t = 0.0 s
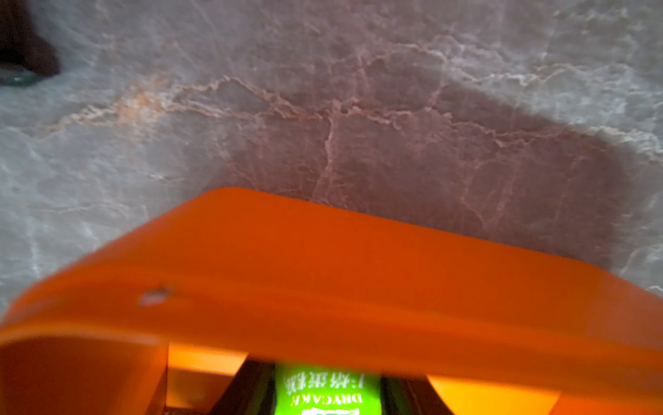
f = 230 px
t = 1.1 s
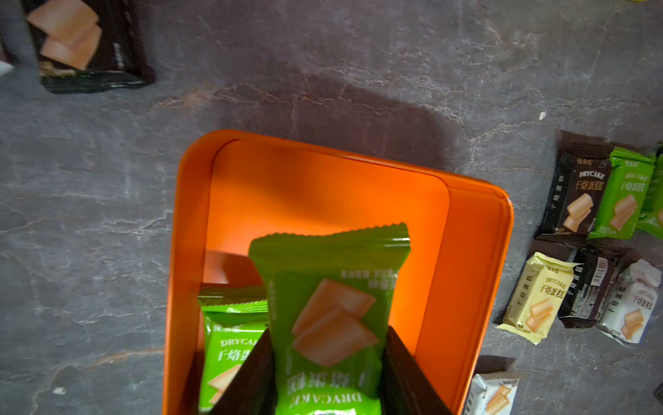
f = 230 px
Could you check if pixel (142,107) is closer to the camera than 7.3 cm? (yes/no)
no
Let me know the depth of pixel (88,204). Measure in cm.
14.7 cm
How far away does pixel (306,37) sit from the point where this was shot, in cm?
15.4 cm
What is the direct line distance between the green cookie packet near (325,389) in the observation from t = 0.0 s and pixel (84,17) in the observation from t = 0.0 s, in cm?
12.4 cm
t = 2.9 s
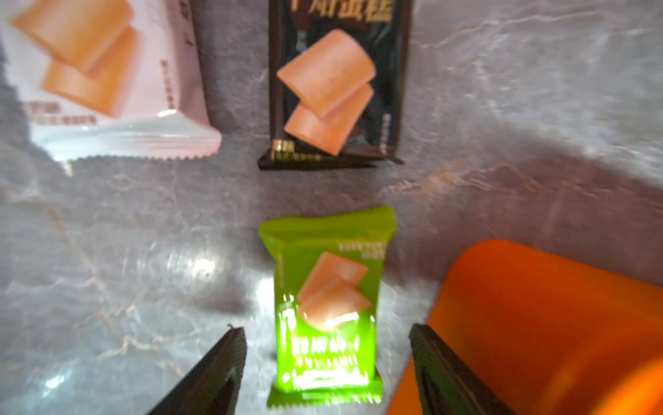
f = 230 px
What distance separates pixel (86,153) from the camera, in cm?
7.8 cm
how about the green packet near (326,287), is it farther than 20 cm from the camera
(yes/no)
no
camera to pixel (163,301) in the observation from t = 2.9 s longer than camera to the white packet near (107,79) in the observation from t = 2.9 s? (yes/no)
yes
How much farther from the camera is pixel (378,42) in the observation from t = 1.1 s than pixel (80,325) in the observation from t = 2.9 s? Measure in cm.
6.5 cm
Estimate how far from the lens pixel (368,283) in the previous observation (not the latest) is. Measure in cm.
7.3 cm
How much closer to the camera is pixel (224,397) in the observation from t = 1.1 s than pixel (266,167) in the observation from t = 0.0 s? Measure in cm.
2.0 cm
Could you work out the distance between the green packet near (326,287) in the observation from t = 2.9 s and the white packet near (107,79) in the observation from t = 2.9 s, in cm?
9.4 cm
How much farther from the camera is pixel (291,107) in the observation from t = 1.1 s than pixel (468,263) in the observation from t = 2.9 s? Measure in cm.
5.4 cm
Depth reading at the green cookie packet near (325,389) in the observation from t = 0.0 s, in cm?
6.9 cm
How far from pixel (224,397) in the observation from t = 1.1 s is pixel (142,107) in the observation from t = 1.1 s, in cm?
15.9 cm
